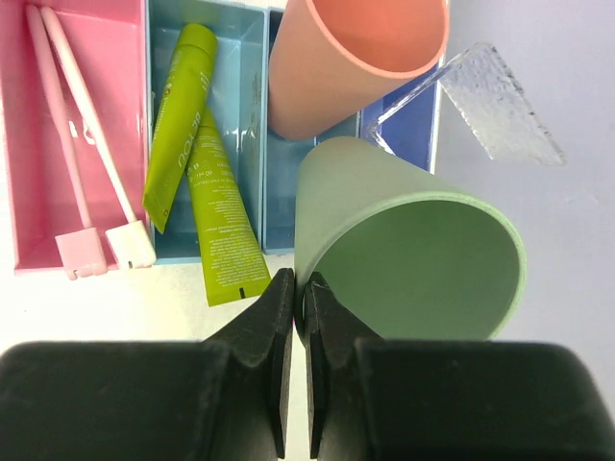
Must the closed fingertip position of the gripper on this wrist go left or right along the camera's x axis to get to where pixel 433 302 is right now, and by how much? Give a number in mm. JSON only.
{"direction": "right", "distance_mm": 63}

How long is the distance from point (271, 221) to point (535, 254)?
256mm

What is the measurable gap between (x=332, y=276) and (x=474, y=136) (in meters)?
0.310

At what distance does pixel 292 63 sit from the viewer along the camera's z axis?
0.210 meters

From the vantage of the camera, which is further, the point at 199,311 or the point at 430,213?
the point at 199,311

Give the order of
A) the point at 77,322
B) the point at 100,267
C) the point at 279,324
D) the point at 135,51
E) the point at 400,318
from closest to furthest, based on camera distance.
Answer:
the point at 279,324 → the point at 400,318 → the point at 100,267 → the point at 135,51 → the point at 77,322

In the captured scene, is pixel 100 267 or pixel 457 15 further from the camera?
pixel 457 15

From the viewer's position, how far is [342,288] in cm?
19.1

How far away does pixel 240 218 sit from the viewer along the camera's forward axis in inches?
10.27

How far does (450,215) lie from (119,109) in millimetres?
245

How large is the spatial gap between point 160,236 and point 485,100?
0.842ft

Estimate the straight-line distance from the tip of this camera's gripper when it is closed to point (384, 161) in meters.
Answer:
0.066

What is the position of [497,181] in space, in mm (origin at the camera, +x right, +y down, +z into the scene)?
(201, -50, 395)

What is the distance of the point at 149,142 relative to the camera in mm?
231

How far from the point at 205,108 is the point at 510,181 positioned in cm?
30.3

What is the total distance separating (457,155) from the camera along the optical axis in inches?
17.23

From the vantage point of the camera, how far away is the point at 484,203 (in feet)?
0.417

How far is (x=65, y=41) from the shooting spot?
24.1cm

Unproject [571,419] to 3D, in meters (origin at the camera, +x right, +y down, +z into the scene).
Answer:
(0.021, 0.015, 0.029)

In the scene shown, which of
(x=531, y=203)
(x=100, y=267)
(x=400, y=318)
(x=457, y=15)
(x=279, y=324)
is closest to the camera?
(x=279, y=324)

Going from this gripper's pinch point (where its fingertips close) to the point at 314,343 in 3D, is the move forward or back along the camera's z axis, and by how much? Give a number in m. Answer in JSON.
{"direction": "back", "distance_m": 0.073}

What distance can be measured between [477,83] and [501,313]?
17.2cm

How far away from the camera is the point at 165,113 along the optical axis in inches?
9.23

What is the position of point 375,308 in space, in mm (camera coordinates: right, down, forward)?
(34, 39, 185)

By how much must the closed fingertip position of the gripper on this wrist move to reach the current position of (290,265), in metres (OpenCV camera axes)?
(-0.012, 0.017, 0.221)

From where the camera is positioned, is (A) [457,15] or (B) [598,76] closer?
(B) [598,76]

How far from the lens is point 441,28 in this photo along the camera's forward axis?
0.680 feet
